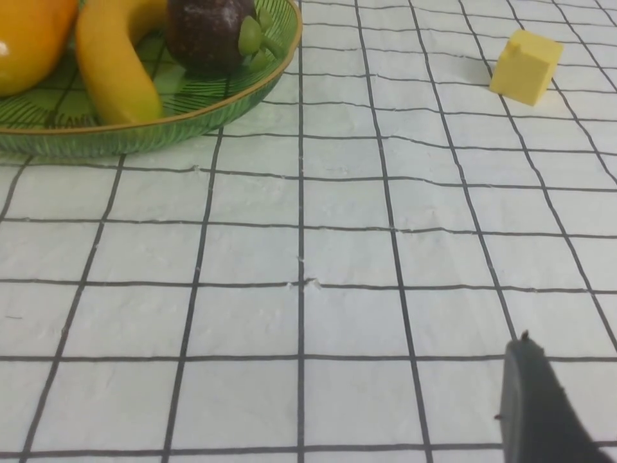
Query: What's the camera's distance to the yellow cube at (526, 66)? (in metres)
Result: 0.390 metres
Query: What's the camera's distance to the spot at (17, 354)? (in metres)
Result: 0.241 metres
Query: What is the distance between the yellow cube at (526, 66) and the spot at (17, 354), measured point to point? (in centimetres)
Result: 34.3 centimetres
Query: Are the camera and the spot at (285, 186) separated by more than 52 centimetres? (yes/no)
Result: no
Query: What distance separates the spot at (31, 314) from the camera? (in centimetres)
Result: 25.6 centimetres
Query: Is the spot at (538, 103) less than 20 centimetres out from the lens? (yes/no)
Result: no
